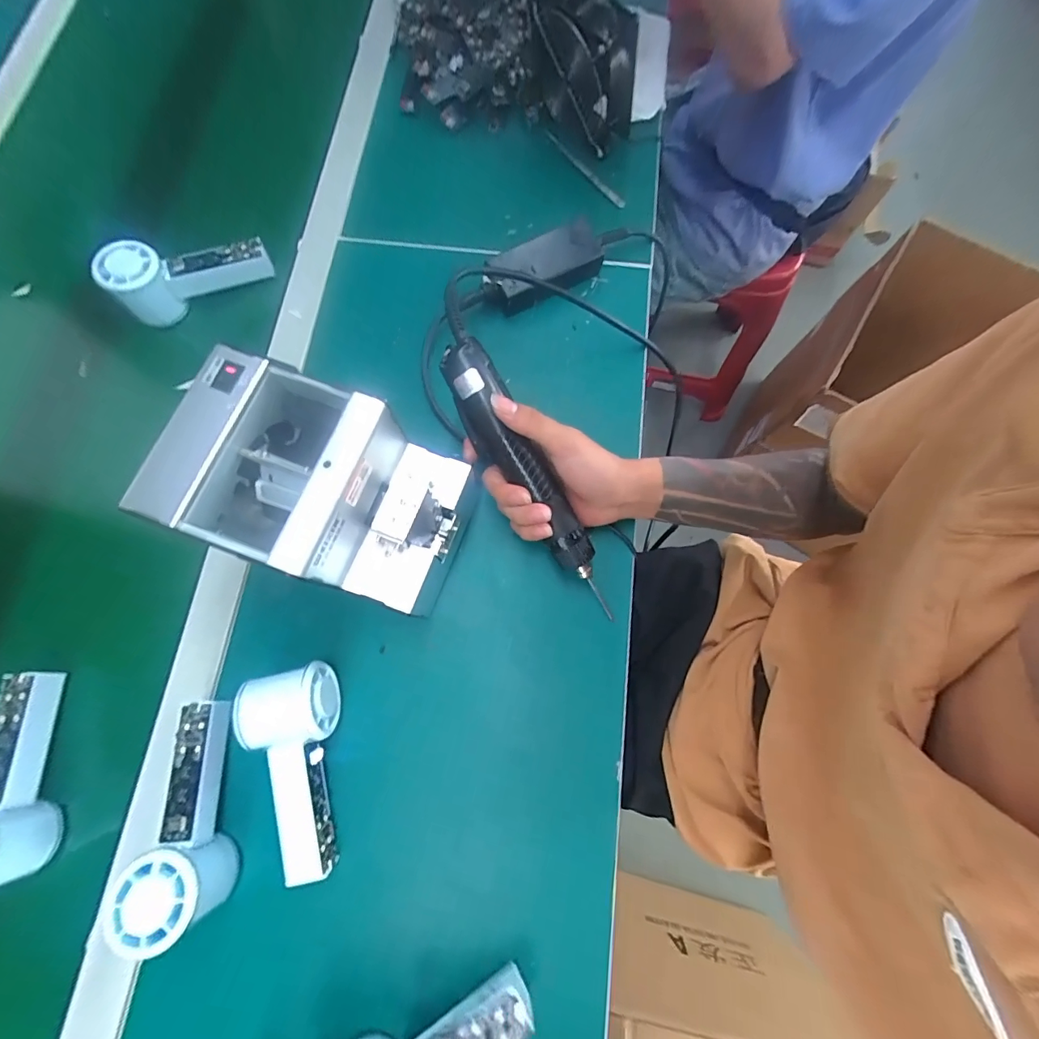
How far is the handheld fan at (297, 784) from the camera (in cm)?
35.6
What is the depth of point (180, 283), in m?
0.432
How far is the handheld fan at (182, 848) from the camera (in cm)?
34.3
